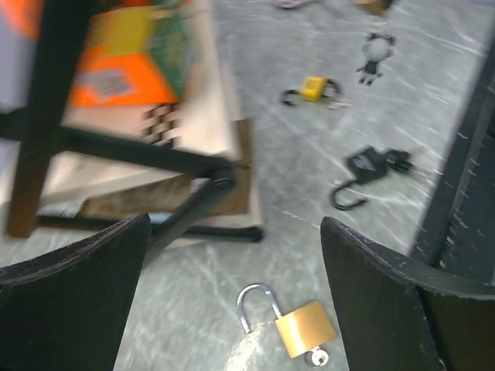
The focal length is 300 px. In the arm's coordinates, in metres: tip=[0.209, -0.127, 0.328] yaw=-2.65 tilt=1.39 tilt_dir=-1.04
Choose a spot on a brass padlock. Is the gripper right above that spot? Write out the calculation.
Brass padlock: at (305, 328)
Spot straight below the gripper: (290, 307)
Gap right in the image ≈ 0.019 m
Gap up in the image ≈ -0.028 m
Image right, in the arm's axes = (cos(yaw), sin(yaw)) = (cos(-2.65), sin(-2.65)) = (-0.882, -0.472)
Image up, in the arm's axes = (-sin(yaw), cos(yaw)) = (0.472, -0.882)
Move = gap right × image right + gap up × image up = 0.019 × (-0.882, -0.472) + (-0.028) × (0.472, -0.882) = (-0.030, 0.016) m
Target = tip + move = (0.209, -0.127) + (-0.030, 0.016) = (0.179, -0.111) m
Length of the move = √((-0.030)² + 0.016²) = 0.034 m
Lined up (within 0.02 m)? 0.034 ≥ 0.02, so no
